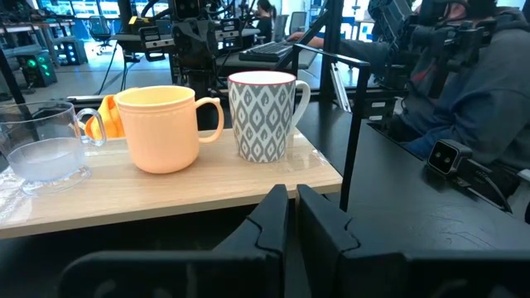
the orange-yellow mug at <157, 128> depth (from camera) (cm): 28.9
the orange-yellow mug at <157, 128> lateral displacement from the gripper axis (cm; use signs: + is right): -12.9
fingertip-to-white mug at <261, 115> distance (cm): 21.5
